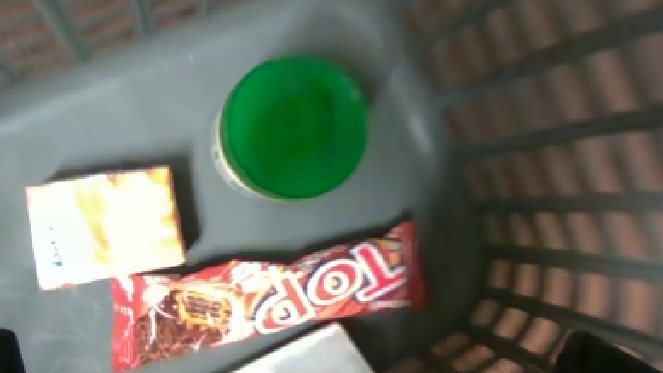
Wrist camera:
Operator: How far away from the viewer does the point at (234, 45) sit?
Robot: 32.3 centimeters
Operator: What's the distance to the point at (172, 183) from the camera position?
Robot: 31.3 centimeters
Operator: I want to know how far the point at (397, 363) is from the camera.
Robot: 33.5 centimeters
